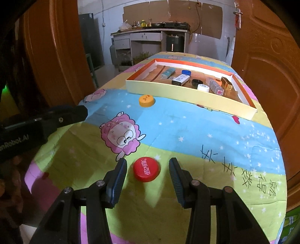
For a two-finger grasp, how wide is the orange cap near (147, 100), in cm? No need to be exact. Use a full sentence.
The width across the orange cap near (147, 100) works out to 3 centimeters.
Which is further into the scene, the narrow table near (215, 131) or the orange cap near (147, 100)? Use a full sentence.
Of the narrow table near (215, 131) and the orange cap near (147, 100), the one sitting further away is the orange cap.
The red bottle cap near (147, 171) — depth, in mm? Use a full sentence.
The red bottle cap near (147, 171) has a depth from the camera of 122 millimeters.
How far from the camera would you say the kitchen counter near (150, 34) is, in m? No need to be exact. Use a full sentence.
The kitchen counter near (150, 34) lies at roughly 1.17 meters from the camera.
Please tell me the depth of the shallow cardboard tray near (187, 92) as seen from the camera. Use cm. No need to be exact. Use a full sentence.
The shallow cardboard tray near (187, 92) lies at roughly 20 centimeters from the camera.
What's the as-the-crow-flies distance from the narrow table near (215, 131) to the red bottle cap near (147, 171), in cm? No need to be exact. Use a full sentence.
The direct distance between the narrow table near (215, 131) and the red bottle cap near (147, 171) works out to 13 centimeters.
